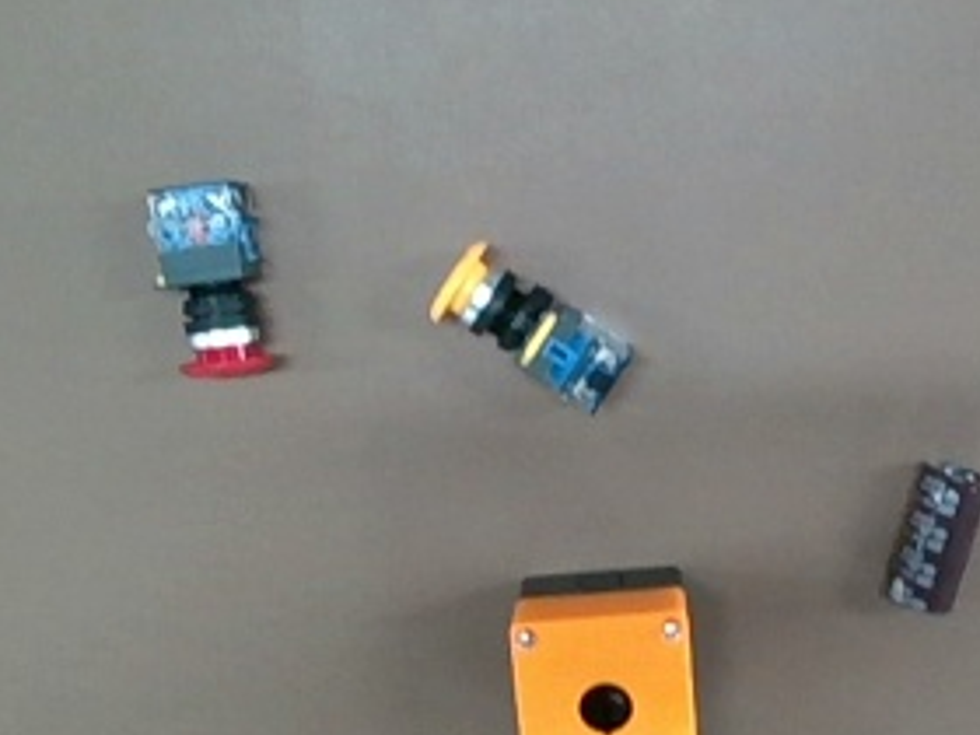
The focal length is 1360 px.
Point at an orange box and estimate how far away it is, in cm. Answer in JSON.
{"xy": [600, 638], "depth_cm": 54.7}
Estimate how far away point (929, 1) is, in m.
0.559
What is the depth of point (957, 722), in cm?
62.6
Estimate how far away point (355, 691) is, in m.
0.613
